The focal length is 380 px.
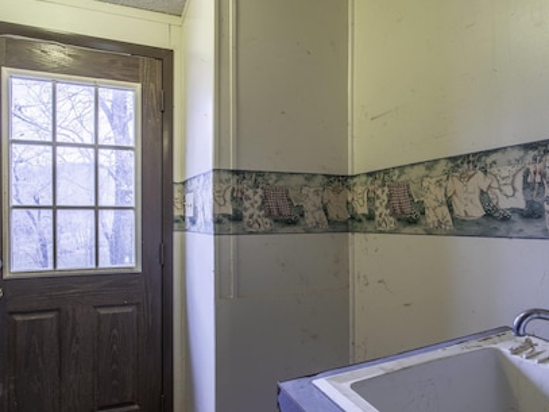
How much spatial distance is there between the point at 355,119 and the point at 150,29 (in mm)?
1207

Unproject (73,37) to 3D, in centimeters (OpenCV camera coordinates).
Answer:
(-99, -82, 191)

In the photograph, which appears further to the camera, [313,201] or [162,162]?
[162,162]

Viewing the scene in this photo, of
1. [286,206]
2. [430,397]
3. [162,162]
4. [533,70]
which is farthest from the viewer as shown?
[162,162]

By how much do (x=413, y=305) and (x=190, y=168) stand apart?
1.19 m

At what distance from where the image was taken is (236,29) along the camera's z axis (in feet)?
5.28

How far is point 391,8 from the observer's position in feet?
5.17

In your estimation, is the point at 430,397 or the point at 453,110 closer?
the point at 430,397

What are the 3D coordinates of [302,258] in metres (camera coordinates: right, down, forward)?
(0.12, 0.24, 1.66)

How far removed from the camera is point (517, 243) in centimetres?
108

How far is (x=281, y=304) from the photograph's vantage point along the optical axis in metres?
1.60

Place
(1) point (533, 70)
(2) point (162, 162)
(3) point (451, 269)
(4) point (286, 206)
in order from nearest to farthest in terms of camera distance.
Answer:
(1) point (533, 70) < (3) point (451, 269) < (4) point (286, 206) < (2) point (162, 162)

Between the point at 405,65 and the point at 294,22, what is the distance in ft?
1.76

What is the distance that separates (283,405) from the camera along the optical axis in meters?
0.73

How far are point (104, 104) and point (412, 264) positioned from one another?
1.64m

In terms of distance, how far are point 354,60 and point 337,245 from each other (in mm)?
838

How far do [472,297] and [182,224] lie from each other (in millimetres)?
1399

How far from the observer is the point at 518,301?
1.07 m

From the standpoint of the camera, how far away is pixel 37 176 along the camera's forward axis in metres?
1.81

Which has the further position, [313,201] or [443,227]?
[313,201]

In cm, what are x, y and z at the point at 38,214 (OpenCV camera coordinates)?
(-113, 4, 179)

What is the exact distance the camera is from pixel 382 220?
1.57m

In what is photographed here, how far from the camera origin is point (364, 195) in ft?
5.49
